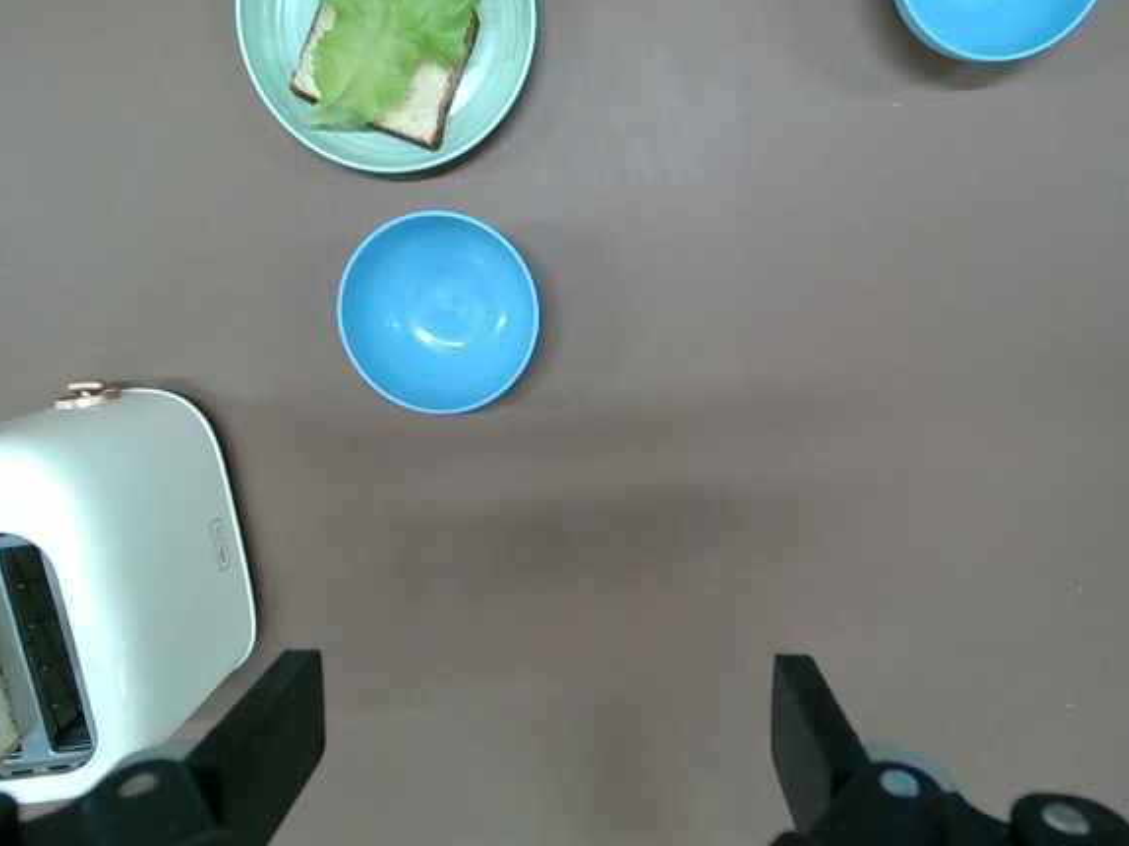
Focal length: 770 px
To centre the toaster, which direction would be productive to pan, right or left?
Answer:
left
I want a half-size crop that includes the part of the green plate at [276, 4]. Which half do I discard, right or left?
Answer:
right
